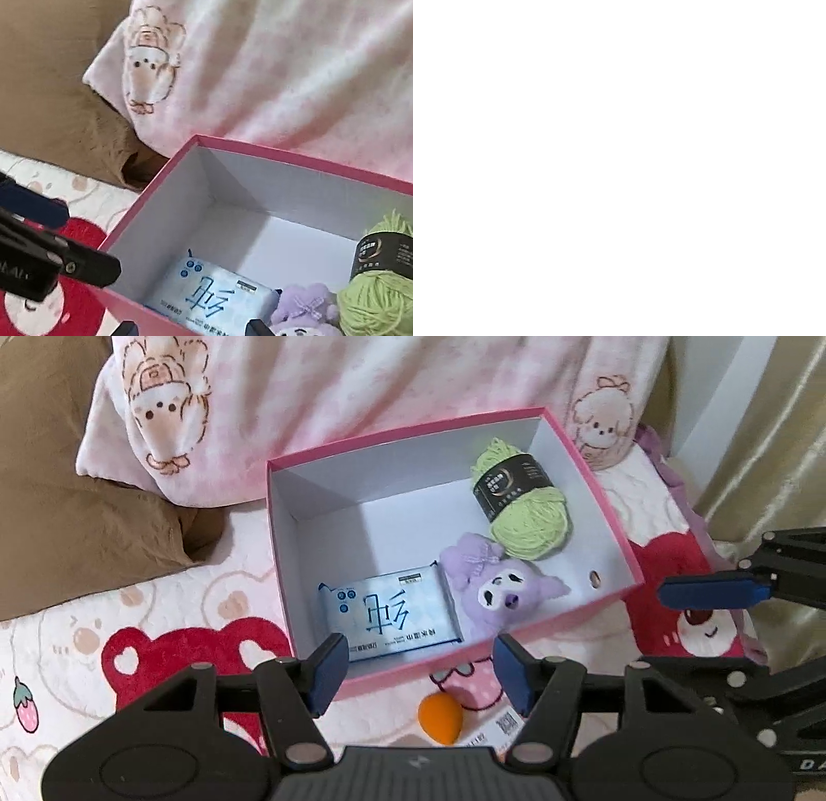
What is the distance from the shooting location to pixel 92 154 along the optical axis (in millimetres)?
553

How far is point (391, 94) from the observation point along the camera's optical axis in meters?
0.338

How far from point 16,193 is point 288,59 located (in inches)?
11.25

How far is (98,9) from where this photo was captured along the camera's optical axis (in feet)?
1.768

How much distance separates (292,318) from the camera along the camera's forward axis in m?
0.333

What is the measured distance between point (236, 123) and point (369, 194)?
165 millimetres

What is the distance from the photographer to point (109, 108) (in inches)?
21.40

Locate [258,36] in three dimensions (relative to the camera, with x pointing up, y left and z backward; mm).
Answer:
(135, -53, -390)

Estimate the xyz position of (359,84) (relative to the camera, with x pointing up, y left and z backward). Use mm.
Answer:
(83, -142, -350)

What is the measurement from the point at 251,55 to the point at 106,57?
21.3 centimetres

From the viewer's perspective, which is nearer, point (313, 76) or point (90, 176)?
point (313, 76)

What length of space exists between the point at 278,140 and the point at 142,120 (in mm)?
180

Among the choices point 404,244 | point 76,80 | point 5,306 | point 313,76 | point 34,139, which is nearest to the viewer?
point 404,244

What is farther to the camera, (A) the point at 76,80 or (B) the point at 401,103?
(A) the point at 76,80

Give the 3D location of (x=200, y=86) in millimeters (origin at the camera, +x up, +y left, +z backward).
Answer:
(91, 6, -441)

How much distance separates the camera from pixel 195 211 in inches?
18.38

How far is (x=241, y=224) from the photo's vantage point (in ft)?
1.532

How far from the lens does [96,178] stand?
0.569m

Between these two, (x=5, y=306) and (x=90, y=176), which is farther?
(x=90, y=176)

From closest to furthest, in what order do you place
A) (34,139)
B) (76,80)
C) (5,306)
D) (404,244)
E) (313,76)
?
(404,244) → (313,76) → (5,306) → (76,80) → (34,139)

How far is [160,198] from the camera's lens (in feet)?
1.338

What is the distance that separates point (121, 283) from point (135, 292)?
27mm

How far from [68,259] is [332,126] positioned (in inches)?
11.97
